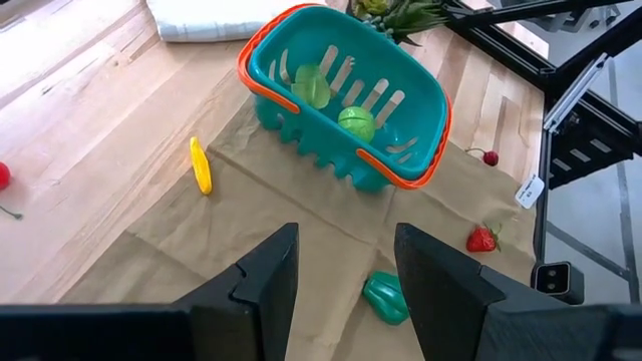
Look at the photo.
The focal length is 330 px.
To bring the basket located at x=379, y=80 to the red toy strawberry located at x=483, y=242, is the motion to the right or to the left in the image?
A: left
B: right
B

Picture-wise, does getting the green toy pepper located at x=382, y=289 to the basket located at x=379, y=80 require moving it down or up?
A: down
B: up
B

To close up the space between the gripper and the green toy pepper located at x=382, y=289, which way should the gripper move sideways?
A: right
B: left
A

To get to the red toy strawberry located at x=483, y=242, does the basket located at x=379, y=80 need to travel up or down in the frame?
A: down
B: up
A

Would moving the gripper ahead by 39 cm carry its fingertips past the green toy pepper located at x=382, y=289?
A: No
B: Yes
B

